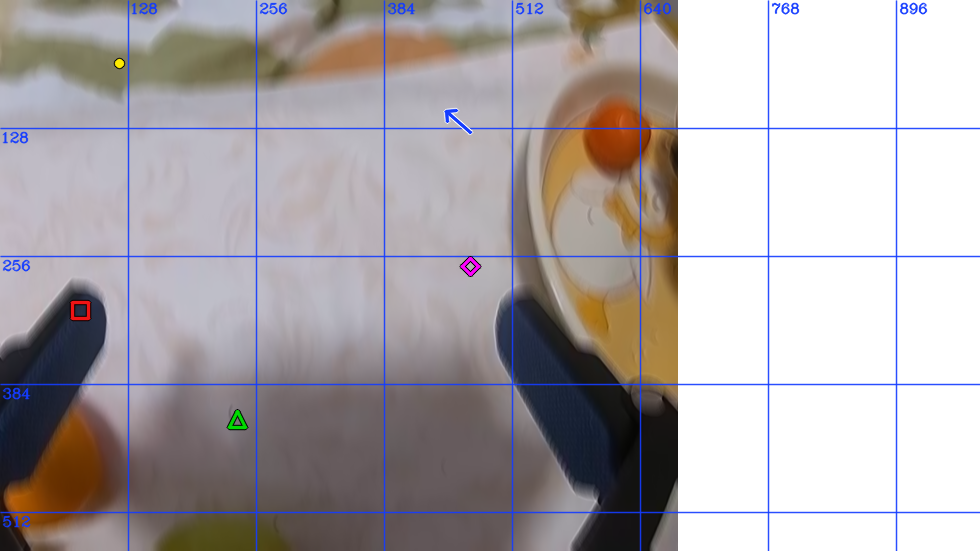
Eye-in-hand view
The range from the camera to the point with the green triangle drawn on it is eighteen centimetres.
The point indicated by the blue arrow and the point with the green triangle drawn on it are eighteen centimetres apart.
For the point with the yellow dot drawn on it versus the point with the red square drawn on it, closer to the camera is the point with the red square drawn on it.
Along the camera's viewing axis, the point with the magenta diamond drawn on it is twenty-one centimetres out.
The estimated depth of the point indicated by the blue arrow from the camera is twenty-four centimetres.
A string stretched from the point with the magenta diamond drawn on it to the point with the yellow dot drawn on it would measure forty-one centimetres.
